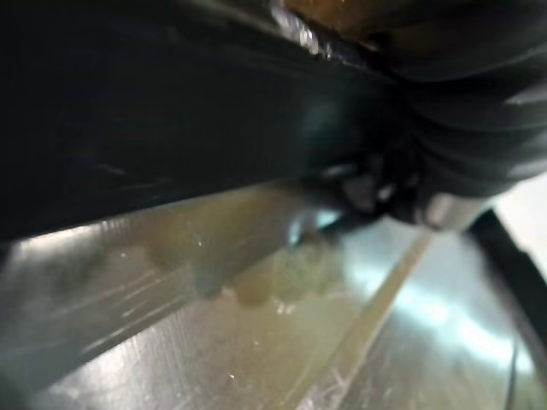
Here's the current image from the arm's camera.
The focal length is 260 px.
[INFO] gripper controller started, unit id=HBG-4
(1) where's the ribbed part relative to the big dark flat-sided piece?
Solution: The ribbed part is next to the dark flat-sided piece, on its right.
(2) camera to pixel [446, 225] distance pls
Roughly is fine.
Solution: 12 centimetres.
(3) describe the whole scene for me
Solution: It's a blurry close-up with dark parts filling the top of the frame, including a black ribbed piece at the upper right. Below them is a shiny, scratched metallic surface with brownish patches and bright reflections.
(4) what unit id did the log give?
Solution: HBG-4
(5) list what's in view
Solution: A dark flat-sided part, a black ribbed part, and a scratched, shiny metallic surface with light reflections.
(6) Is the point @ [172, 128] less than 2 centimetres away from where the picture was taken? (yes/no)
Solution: No.
